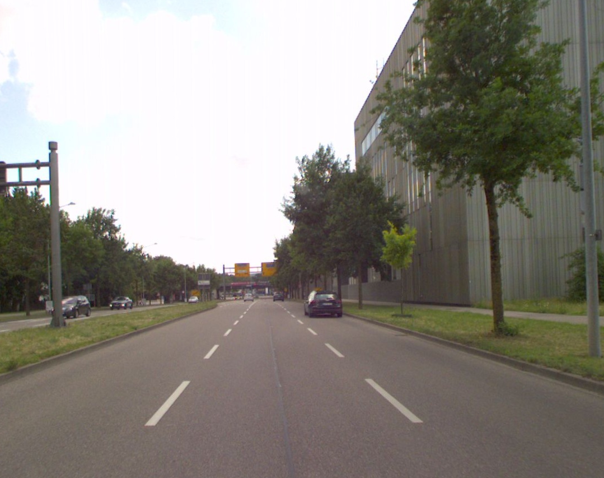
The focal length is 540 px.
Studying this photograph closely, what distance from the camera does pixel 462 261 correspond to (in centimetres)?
3624

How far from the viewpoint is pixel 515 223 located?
35495 mm

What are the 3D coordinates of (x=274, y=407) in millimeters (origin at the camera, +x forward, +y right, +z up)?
(6804, -379, -2133)

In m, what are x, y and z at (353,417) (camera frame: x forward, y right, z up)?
(6.21, 0.58, -2.04)

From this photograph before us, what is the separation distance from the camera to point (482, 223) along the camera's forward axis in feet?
116

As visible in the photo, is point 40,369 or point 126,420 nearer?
point 126,420

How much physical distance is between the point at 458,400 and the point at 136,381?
502 centimetres

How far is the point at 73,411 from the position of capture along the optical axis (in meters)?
6.49

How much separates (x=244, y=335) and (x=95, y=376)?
8443mm

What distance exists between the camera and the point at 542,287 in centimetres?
3522

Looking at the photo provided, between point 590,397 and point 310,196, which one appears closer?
point 590,397

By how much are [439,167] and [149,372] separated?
10.6 m

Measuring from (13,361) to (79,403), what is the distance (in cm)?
292

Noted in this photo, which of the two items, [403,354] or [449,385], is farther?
[403,354]

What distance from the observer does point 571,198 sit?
3587 centimetres

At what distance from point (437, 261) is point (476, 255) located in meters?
7.10

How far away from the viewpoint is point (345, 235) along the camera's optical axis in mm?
33831

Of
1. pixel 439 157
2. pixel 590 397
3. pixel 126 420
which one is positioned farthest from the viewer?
pixel 439 157

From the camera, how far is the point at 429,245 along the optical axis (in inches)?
1698

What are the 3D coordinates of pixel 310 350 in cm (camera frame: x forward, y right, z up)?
(1305, 16, -269)

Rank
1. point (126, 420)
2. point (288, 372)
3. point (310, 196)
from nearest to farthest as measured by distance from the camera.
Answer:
point (126, 420) → point (288, 372) → point (310, 196)

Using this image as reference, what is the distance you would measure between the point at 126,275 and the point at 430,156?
65150 mm

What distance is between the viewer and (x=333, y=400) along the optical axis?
7.17 m
